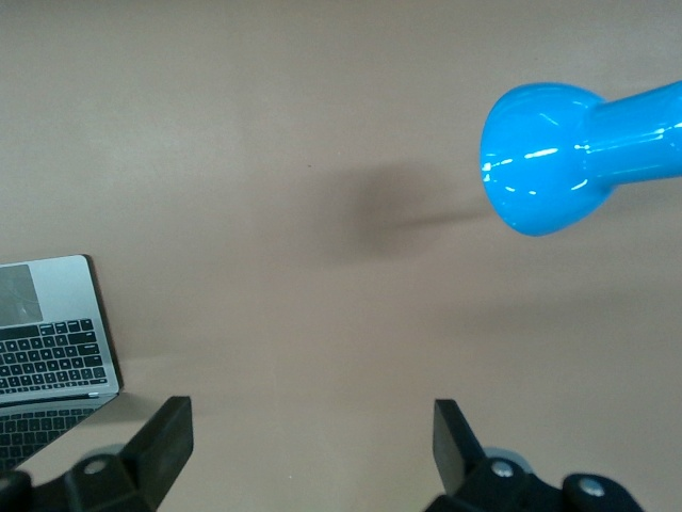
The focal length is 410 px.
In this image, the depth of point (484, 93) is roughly 0.52 m.
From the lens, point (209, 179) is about 0.55 m away.
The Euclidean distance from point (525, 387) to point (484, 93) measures 0.41 m.
